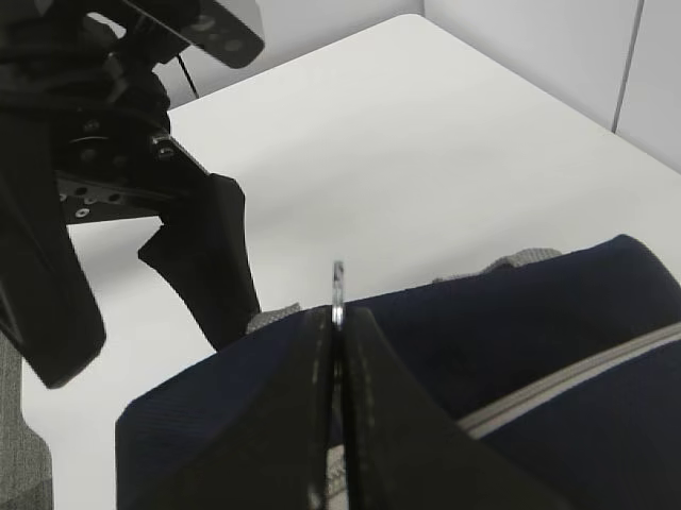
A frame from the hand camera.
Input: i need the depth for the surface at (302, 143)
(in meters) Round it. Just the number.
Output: 0.66
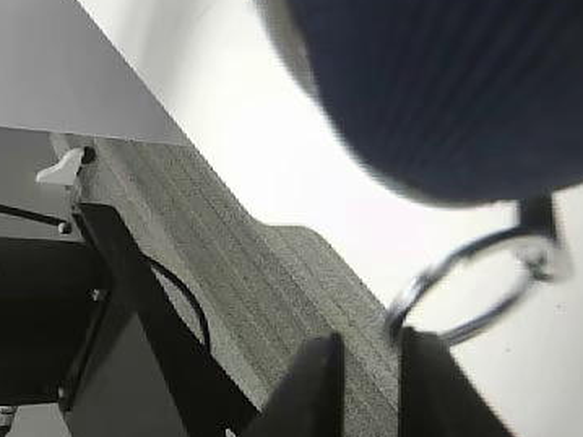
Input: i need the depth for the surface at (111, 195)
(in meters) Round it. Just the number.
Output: 2.61
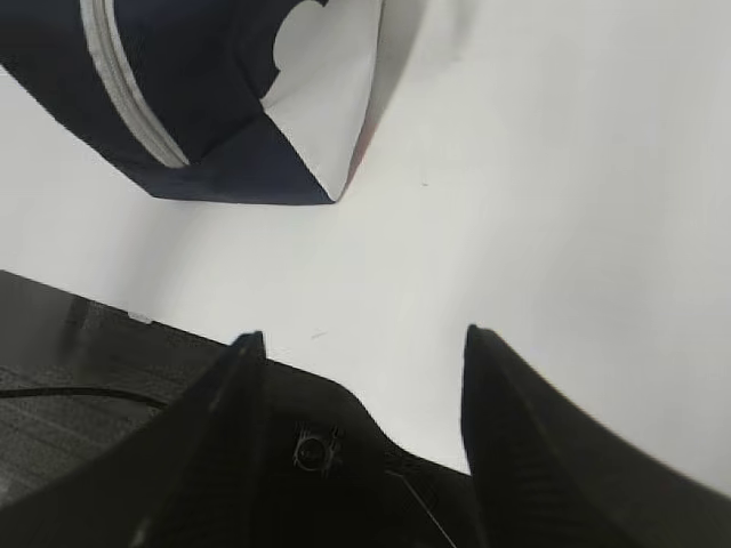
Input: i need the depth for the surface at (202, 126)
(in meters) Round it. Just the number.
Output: 0.30
